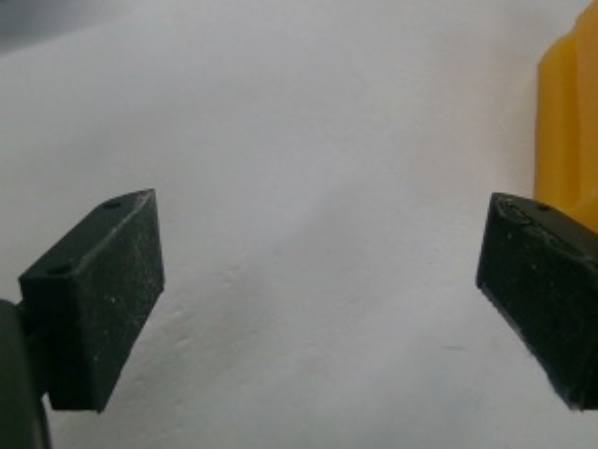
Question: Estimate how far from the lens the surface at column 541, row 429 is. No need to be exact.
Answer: 14 centimeters.

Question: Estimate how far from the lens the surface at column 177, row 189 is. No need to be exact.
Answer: 16 centimeters.

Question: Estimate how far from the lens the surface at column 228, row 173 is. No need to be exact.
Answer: 16 centimeters.

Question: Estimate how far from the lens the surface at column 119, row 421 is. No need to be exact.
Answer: 12 centimeters.

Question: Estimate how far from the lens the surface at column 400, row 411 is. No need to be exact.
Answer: 14 centimeters.

